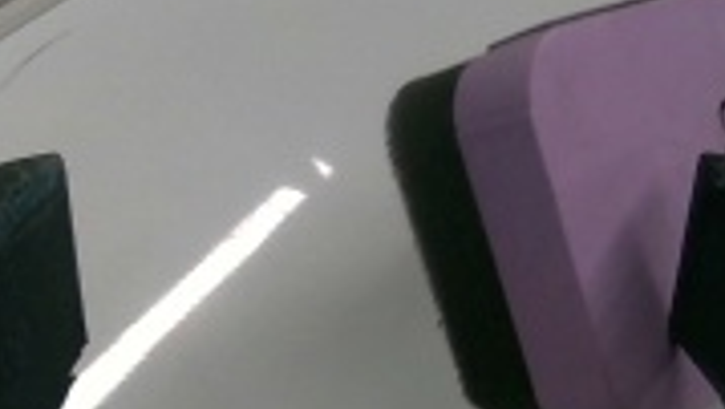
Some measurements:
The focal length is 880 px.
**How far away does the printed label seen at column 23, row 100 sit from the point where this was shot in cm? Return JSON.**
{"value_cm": null}

**I'd like the distance from the camera to the eraser seen at column 613, row 159. Report lengths in cm. Return JSON.**
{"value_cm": 10.4}

